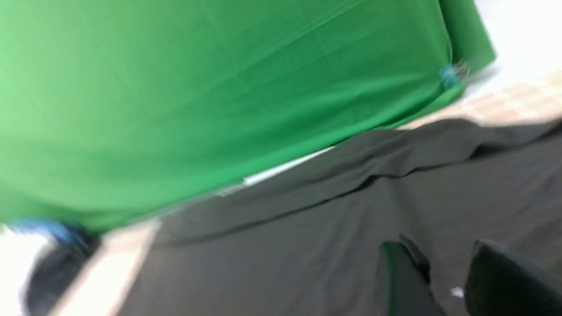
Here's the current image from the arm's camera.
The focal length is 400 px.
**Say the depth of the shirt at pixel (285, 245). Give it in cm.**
49.5 cm.

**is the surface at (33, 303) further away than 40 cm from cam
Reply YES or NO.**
YES

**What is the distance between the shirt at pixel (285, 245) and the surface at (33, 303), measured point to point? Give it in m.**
The distance is about 0.468 m.

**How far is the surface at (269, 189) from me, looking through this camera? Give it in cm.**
64.0 cm from the camera.

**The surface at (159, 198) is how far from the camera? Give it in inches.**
It's roughly 29.8 in from the lens.

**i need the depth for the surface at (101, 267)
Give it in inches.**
Roughly 26.6 in.

